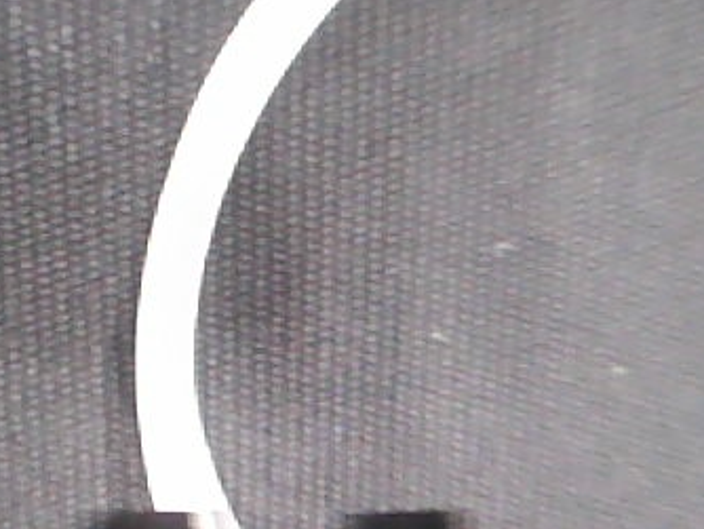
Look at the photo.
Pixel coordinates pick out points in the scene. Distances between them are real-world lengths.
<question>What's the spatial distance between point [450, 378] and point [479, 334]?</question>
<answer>0.3 in</answer>
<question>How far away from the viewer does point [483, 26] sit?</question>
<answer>5.8 in</answer>
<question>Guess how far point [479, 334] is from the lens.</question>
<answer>6.2 in</answer>
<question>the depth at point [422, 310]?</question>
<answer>6.2 in</answer>
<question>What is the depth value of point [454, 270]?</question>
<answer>6.1 in</answer>
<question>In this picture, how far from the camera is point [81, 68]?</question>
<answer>5.5 in</answer>
